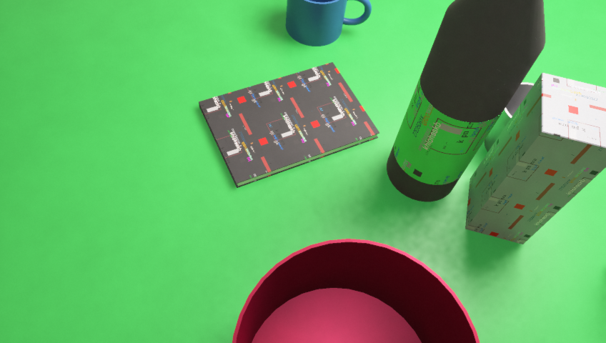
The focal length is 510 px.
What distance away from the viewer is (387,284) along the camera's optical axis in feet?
1.643

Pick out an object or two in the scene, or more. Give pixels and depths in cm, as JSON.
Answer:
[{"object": "box", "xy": [539, 159], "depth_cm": 46.2}, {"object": "book", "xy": [286, 123], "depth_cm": 64.3}, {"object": "mug", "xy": [320, 20], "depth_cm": 69.5}]

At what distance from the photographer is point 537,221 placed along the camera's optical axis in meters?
0.543

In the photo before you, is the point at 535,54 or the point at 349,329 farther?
the point at 349,329

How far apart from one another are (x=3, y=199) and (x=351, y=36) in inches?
19.88

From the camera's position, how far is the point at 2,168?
58.9cm

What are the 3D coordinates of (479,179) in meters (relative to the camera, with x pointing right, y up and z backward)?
(0.205, -0.010, -0.585)

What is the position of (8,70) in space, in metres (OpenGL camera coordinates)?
(-0.390, 0.134, -0.668)

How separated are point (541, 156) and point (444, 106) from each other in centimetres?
9.7

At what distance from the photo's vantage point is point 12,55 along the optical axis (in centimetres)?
68.3

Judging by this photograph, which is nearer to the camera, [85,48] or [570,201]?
[570,201]

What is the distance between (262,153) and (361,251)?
208 mm

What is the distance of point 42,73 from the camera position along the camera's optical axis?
2.196 ft

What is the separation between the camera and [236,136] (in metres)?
0.626

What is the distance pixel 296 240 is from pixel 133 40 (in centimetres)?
37.9

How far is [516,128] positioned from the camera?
0.503 m

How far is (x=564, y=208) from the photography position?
0.619m

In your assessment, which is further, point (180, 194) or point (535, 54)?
point (180, 194)
